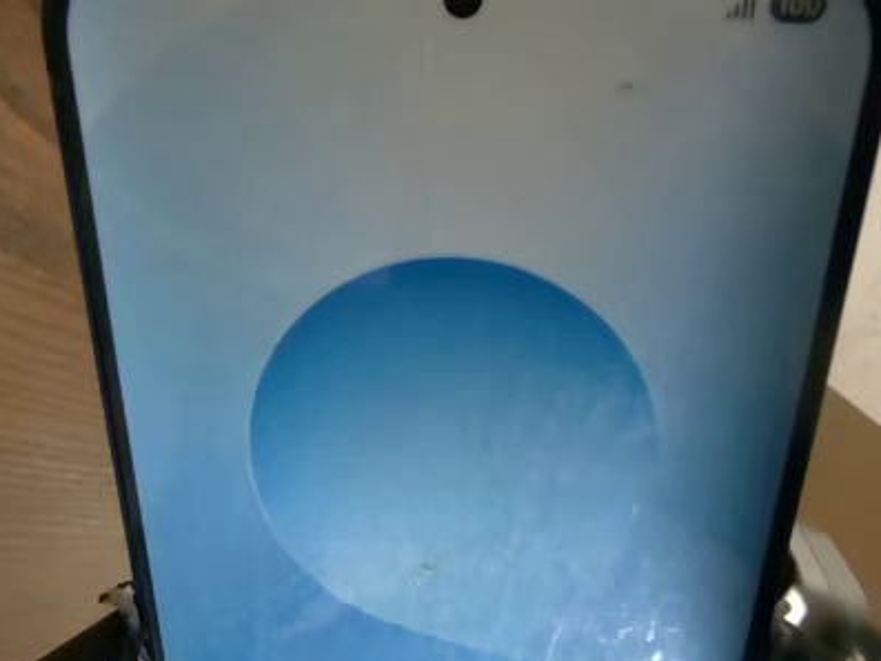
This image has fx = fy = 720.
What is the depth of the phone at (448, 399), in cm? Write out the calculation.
Physical size ~ 7.6 cm
Edge pixels: (105, 399), (817, 399)
Size in pixels = 817 - 105 = 712 px
Depth = focal length * physical size / size in pixels = 720 * 7.6 / 712 = 7.7 cm
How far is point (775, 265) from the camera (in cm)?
7.1
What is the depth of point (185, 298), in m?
0.07
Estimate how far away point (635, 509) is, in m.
0.08
